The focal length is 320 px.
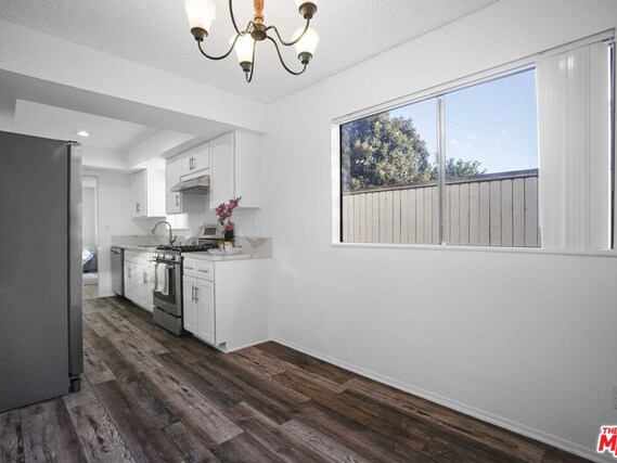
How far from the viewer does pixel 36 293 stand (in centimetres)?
223

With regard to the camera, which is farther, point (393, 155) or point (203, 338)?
point (203, 338)

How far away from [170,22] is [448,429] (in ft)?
10.3

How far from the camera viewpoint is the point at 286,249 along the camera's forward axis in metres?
3.38

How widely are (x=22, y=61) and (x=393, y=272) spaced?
2984mm

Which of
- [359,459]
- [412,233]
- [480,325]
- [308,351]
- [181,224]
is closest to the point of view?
[359,459]

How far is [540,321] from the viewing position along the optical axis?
1.87 meters

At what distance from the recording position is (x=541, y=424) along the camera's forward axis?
1.86m

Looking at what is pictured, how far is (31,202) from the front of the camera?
223 centimetres

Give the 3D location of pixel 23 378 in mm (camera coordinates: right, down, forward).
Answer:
(-1943, 1004, 2158)

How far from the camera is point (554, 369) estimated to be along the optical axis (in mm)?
1823

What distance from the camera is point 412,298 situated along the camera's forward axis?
7.87ft

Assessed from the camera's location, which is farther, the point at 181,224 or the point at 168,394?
the point at 181,224

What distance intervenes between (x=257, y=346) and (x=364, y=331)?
1258 millimetres

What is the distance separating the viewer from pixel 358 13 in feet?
6.86

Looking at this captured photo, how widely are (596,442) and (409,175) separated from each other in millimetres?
1898

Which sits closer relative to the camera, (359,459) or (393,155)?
(359,459)

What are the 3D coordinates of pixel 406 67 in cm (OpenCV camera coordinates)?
(73, -123, 243)

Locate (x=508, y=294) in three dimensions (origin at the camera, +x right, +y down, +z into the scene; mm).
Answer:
(1206, 380, 1976)

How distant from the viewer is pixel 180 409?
213cm

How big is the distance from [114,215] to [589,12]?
6805mm

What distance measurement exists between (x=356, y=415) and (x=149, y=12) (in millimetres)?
2902

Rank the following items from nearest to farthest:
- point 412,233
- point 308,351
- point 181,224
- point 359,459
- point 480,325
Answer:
point 359,459
point 480,325
point 412,233
point 308,351
point 181,224
